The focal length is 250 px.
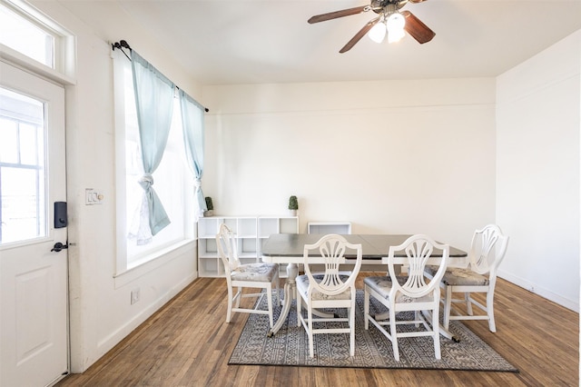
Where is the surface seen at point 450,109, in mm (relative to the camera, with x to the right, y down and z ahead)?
(2511, -1316, 3850)

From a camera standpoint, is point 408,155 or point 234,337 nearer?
point 234,337

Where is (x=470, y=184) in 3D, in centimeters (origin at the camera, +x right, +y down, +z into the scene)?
(282, -13, 384)

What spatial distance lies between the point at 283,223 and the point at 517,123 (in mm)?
3634

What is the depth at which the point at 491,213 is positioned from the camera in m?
3.81

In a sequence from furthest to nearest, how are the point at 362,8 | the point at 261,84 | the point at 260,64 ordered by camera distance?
the point at 261,84, the point at 260,64, the point at 362,8

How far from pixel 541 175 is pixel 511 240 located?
3.18ft

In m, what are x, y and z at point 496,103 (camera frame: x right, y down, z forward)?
(3.17, -1.39, 3.79)

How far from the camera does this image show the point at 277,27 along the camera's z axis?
2.54 metres

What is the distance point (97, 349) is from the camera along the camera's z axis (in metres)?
1.91

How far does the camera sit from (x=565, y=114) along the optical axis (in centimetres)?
284

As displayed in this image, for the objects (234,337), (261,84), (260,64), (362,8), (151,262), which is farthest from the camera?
(261,84)

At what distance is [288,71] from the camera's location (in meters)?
3.51

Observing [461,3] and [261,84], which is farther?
[261,84]

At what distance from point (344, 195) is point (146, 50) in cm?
316

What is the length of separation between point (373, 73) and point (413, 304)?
10.3 ft

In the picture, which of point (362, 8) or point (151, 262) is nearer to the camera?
point (362, 8)

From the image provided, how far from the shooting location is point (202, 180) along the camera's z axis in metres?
4.00

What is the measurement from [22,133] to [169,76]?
6.21 ft

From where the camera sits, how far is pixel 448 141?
3873 mm

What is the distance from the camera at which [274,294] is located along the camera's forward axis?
2977 millimetres

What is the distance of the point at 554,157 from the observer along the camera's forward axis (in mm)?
2936

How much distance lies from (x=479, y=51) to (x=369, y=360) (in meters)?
3.69
